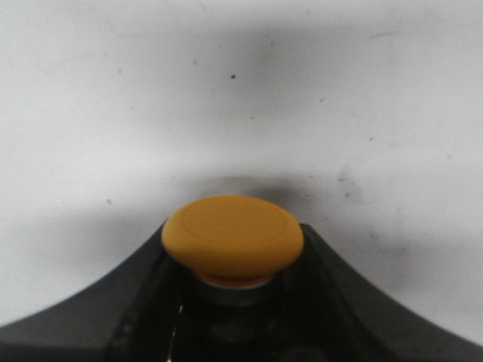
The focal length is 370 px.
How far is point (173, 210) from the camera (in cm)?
14.2
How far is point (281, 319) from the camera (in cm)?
10.1
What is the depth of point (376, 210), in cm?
14.2
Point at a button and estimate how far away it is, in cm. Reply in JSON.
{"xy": [232, 237], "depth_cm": 9.8}
